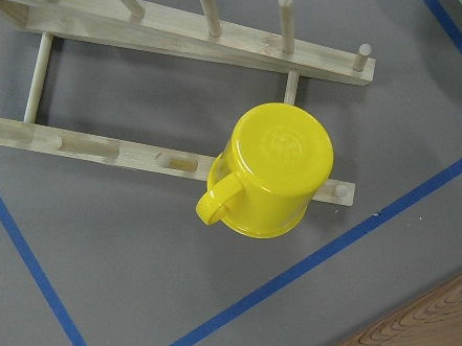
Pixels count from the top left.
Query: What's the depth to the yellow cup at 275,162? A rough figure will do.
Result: 29 centimetres
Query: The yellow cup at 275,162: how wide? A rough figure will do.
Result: 6 centimetres
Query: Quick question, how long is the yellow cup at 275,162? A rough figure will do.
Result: 10 centimetres
